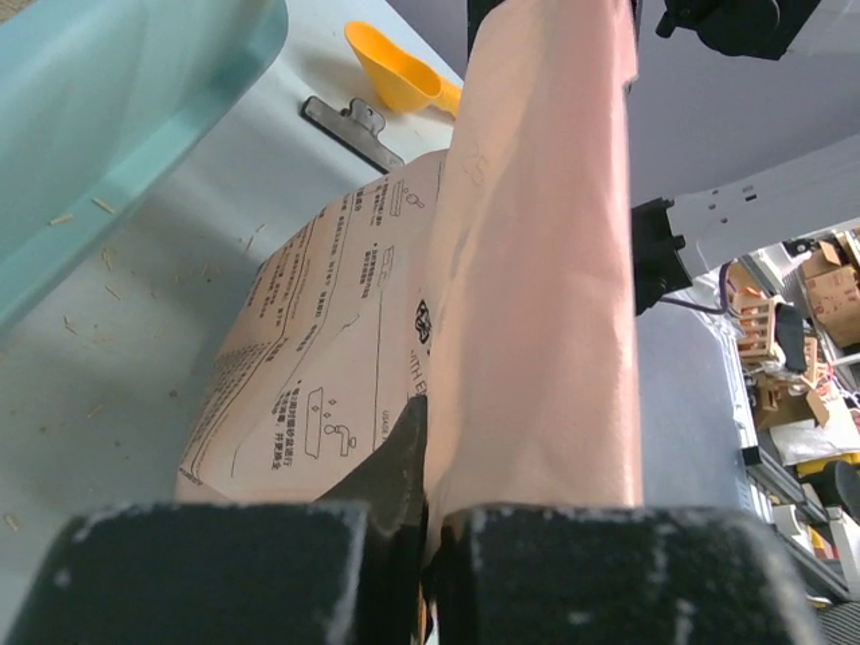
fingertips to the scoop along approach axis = 0.380 metres
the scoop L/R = Left
